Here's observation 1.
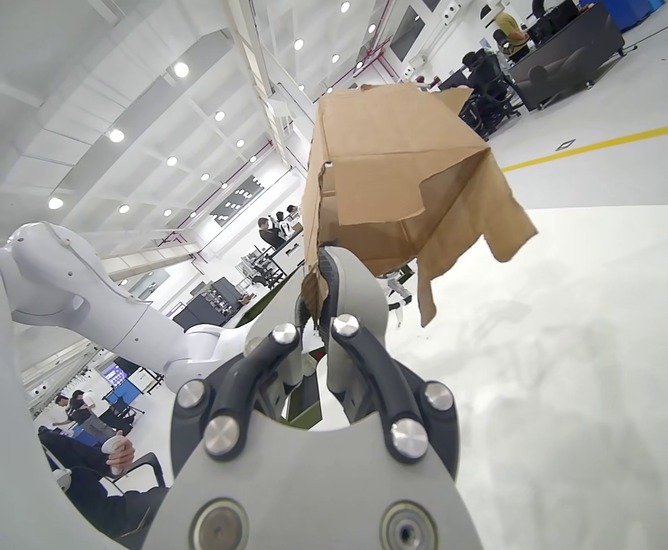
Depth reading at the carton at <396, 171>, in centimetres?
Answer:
11.8 cm
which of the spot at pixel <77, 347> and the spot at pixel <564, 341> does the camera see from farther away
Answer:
the spot at pixel <77, 347>
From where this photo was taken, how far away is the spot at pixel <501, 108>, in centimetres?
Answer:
347.0 cm
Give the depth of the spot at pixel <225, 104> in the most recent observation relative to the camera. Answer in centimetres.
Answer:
489.7 cm
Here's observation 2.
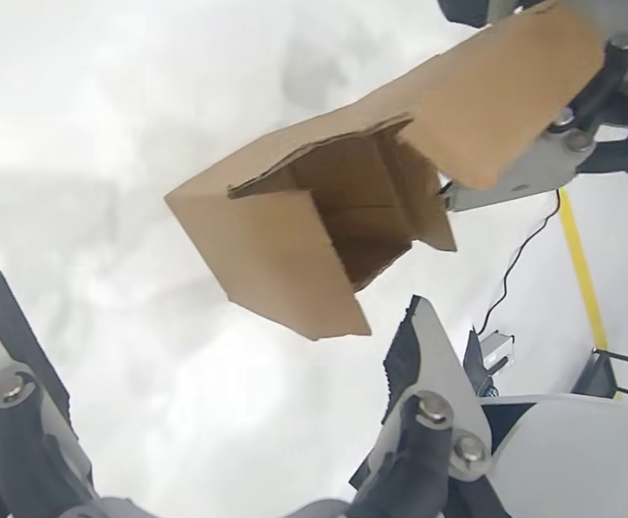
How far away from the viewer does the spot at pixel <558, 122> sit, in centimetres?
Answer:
15.3 cm
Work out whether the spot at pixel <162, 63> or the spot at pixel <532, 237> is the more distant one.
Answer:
the spot at pixel <532, 237>
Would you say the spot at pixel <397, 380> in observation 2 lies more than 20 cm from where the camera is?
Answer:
no
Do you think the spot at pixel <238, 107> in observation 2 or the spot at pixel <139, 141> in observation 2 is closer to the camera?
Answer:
the spot at pixel <139, 141> in observation 2
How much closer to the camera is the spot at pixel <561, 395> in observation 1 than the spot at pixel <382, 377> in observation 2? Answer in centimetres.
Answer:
11.4 cm
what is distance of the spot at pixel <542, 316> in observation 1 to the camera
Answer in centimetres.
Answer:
30.6 cm
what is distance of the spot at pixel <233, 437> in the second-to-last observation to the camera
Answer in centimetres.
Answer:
5.5 cm
